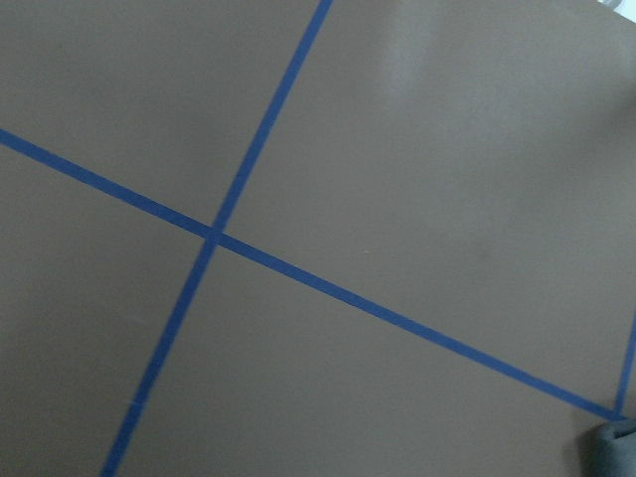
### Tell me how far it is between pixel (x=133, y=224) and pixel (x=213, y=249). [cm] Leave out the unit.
6.3

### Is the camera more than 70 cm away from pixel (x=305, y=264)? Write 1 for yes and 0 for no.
0

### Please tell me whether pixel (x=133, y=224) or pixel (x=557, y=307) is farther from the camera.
pixel (x=557, y=307)

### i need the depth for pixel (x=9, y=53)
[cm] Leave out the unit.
34.7

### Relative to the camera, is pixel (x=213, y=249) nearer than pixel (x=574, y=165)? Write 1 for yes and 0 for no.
1

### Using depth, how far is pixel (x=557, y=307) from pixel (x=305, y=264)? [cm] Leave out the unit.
24.6

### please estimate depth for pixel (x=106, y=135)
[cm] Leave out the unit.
35.8

